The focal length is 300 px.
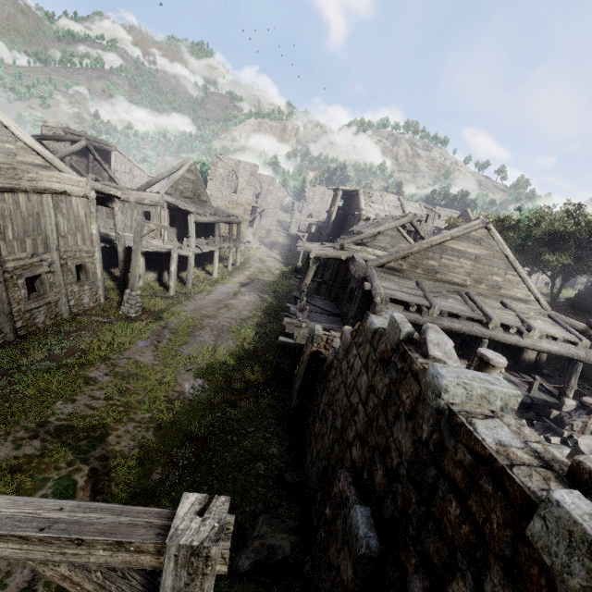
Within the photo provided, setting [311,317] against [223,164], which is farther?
[223,164]

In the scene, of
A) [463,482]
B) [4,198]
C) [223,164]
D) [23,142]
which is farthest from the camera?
[223,164]

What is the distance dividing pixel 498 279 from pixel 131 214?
2234 cm

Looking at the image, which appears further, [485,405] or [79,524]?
[485,405]

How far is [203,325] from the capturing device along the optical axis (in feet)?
50.1

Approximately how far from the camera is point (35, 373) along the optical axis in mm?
8773

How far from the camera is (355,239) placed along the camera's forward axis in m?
21.9

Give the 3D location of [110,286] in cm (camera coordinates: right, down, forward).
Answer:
(-1114, -58, 1778)

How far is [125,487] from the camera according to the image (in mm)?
6406

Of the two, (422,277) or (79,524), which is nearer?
(79,524)

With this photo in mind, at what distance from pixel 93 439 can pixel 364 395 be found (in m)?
6.88

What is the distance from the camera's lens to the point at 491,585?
1.96 meters

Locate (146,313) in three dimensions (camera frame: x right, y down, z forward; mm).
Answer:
(-7756, 888, 15367)

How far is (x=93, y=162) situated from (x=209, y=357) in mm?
39447

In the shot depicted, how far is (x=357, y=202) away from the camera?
108 feet

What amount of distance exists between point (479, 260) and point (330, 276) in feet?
36.3

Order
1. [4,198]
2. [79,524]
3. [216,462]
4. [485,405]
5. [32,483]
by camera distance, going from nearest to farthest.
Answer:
[79,524]
[485,405]
[32,483]
[216,462]
[4,198]

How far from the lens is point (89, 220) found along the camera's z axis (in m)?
13.6

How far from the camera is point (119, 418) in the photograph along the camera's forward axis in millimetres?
8125

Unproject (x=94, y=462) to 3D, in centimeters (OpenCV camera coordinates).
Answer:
(-457, 380, 673)

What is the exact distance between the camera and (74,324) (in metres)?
12.5

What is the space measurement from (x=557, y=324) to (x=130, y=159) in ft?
157

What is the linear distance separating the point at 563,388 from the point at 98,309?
20582mm
